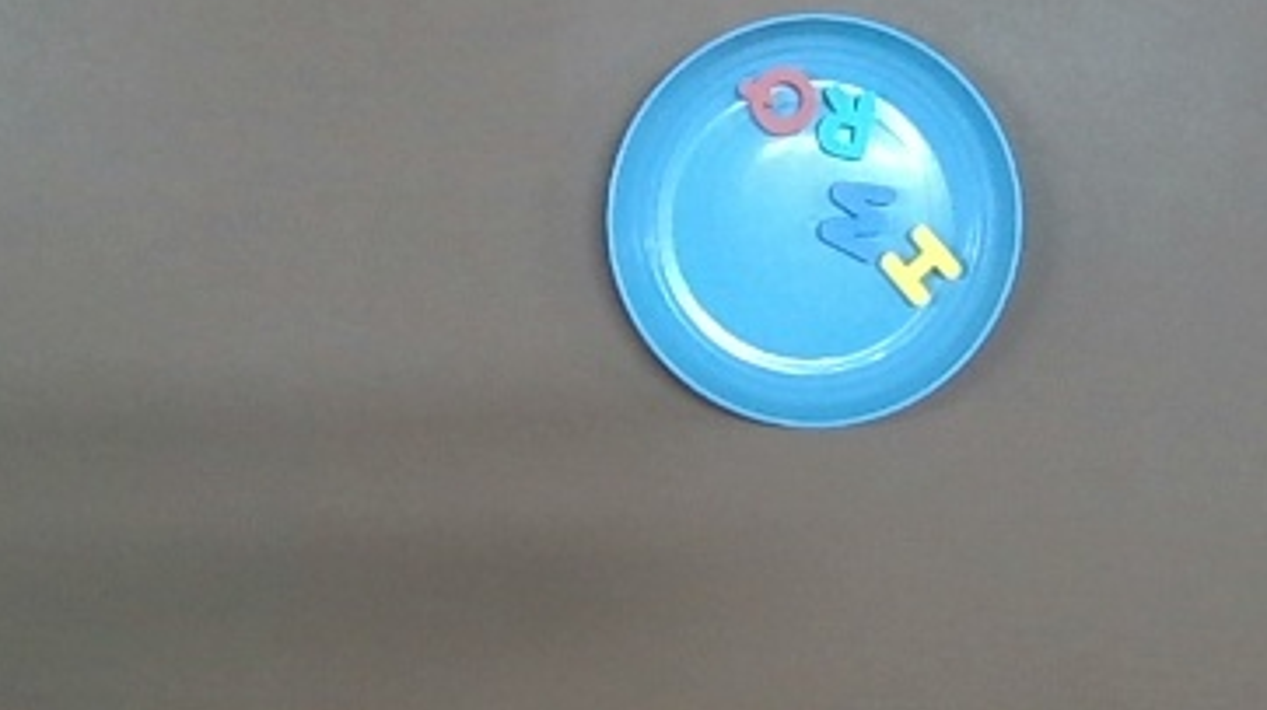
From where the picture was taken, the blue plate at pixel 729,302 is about 66.5 centimeters away.
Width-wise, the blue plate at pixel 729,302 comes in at 20.1 centimeters.
